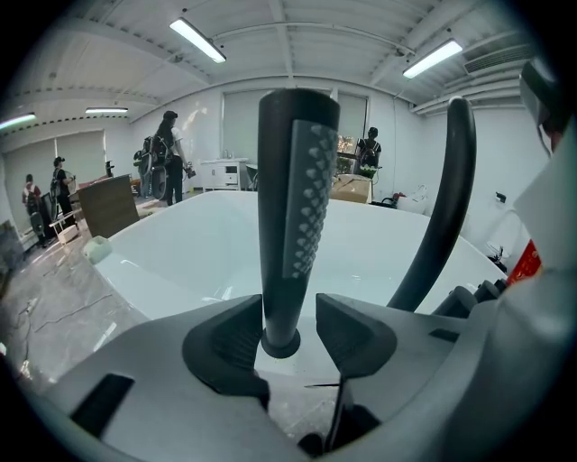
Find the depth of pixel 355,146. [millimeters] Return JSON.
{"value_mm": 4011}
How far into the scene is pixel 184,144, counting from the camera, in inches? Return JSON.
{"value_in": 158.1}
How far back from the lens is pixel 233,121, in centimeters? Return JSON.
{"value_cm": 389.4}
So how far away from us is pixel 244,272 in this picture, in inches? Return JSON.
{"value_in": 42.2}
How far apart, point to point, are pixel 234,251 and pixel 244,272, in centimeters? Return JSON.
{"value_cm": 19.9}
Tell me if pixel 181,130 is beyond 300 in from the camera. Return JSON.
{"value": false}
